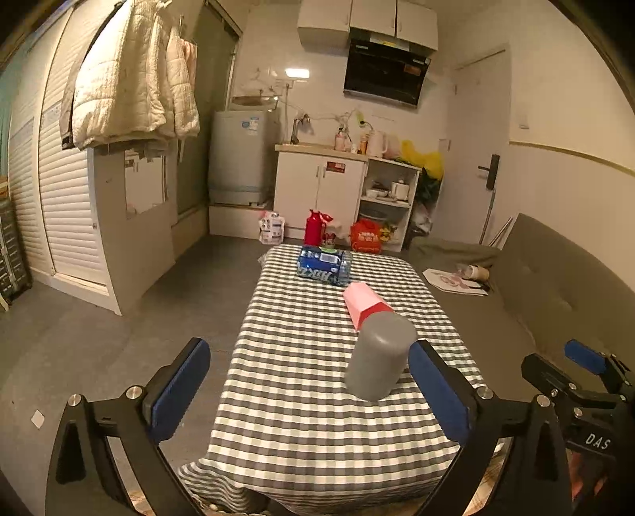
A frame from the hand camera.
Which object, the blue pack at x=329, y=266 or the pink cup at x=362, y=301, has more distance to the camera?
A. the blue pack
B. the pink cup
A. the blue pack
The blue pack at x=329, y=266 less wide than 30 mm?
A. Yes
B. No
B. No
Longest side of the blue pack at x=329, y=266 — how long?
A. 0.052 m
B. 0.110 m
B. 0.110 m
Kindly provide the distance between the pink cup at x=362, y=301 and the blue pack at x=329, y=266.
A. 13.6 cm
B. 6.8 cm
A. 13.6 cm
